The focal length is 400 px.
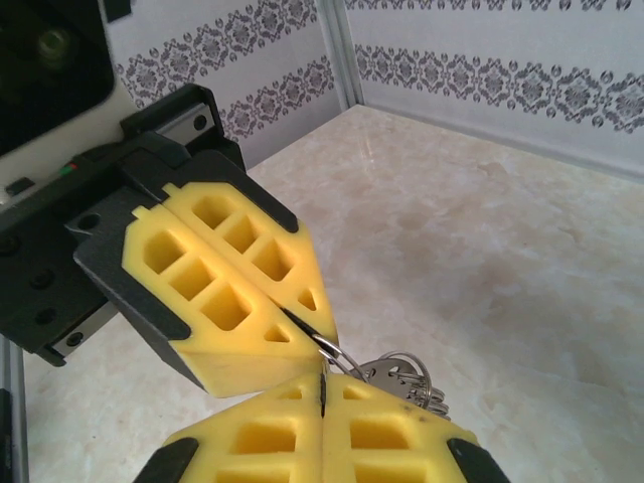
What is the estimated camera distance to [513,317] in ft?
1.23

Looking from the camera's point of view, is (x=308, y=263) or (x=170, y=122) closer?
(x=308, y=263)

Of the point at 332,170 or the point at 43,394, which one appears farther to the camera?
the point at 332,170

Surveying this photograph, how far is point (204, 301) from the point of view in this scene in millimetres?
103

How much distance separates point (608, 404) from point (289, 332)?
1.045 ft

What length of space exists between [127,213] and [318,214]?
469mm

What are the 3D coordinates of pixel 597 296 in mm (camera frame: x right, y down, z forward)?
(258, 47, 367)

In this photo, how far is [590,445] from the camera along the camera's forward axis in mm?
286

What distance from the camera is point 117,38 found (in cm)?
58.3

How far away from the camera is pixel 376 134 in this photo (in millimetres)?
705

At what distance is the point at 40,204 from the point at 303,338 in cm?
8.3

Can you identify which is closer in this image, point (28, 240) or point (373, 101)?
point (28, 240)

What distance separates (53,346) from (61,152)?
2.55 inches

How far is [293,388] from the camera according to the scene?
0.271 ft

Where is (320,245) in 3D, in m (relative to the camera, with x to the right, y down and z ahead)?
(-0.002, -0.001, 0.529)

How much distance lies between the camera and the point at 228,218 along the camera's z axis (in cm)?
11.8

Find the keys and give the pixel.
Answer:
(401, 375)

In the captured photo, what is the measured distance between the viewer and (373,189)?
1.928 ft
